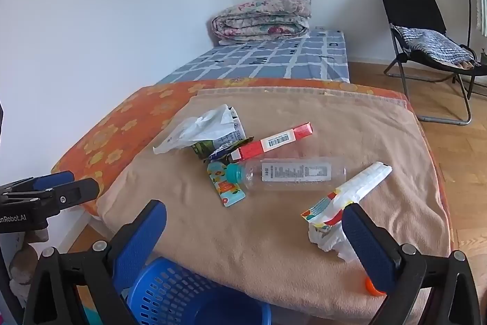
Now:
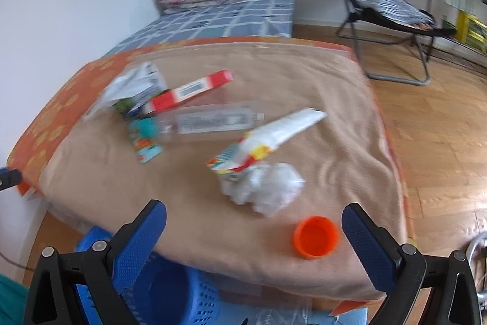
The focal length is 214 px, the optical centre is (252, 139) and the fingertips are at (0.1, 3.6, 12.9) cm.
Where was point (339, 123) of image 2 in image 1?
[403, 177]
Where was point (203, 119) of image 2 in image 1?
[285, 169]
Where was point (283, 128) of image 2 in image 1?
[363, 184]
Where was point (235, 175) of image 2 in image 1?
[327, 227]
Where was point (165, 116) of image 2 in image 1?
[251, 164]
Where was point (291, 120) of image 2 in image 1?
[368, 175]
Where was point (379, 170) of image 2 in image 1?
[435, 221]
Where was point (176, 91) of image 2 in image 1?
[263, 142]
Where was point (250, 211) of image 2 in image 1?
[332, 257]
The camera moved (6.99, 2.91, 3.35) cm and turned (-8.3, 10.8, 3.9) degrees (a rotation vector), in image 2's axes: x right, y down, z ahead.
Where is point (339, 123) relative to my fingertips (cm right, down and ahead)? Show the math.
In image 1: (403, 177)
Lens distortion: too large to triangulate
Depth: about 32.5 cm
Right of the camera: about 14.0 cm
Down from the camera: about -2.6 cm
Offset = (right, down, depth) - fingertips = (14.0, -2.6, 32.5) - (0.1, 3.6, 12.9) = (13.9, -6.2, 19.6) cm
Would the fingertips close on that exact spot? no
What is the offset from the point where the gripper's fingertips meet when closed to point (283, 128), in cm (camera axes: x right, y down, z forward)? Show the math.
In image 1: (363, 184)
Lens distortion: too large to triangulate
Depth: about 27.3 cm
Right of the camera = (x - centre x) * depth / focal length = (283 - 252) * 27.3 / 214 = 4.0 cm
Down from the camera = (y - centre y) * depth / focal length = (128 - 139) * 27.3 / 214 = -1.4 cm
Offset = (right, down, depth) - fingertips = (4.0, -1.4, 27.3) - (0.1, 3.6, 12.9) = (3.9, -5.0, 14.4) cm
Would the fingertips close on that exact spot? no
